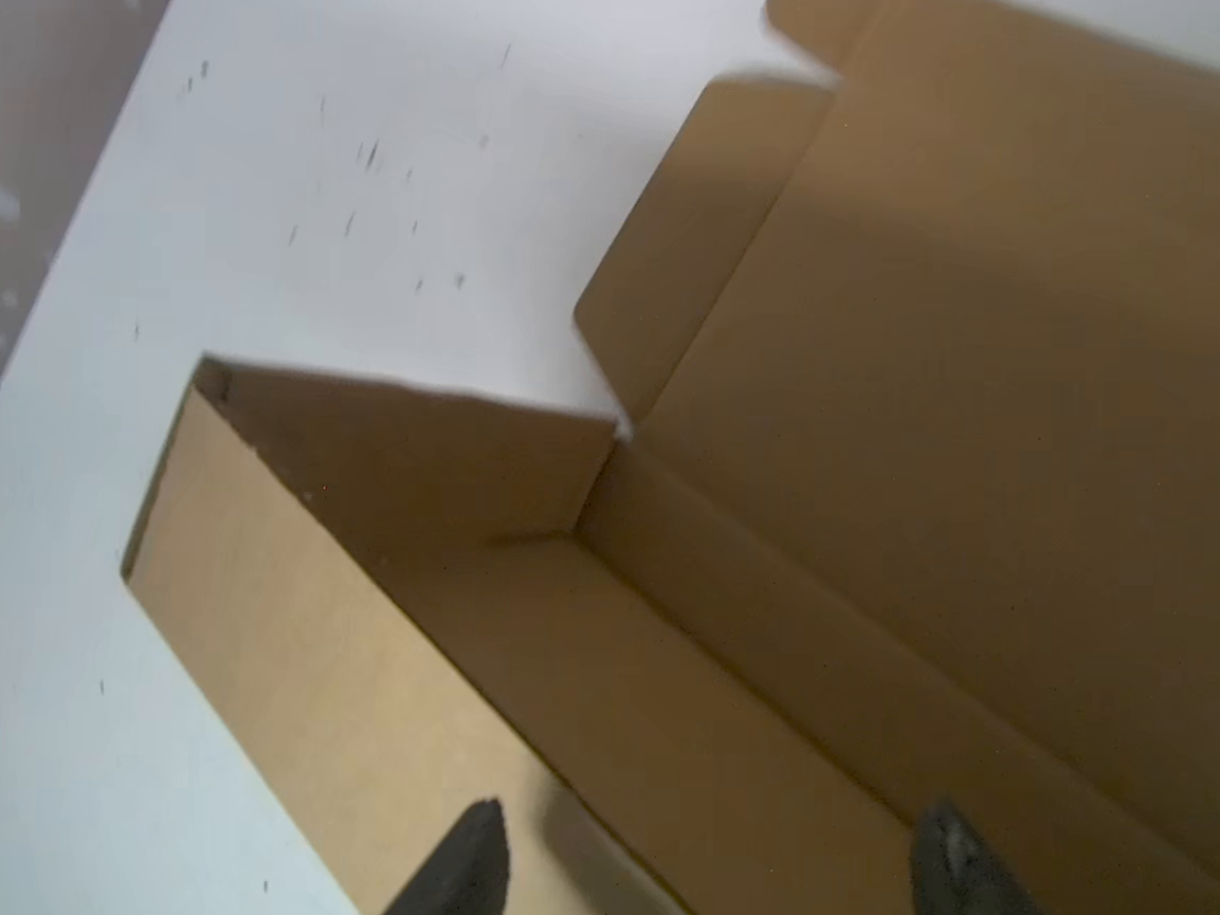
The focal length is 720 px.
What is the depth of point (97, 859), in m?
0.356
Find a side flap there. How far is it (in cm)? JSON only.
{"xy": [716, 183], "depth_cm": 30.9}
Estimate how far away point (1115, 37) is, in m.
0.264
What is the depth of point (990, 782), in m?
0.230
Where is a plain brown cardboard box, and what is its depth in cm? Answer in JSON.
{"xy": [1153, 496], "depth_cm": 23.2}
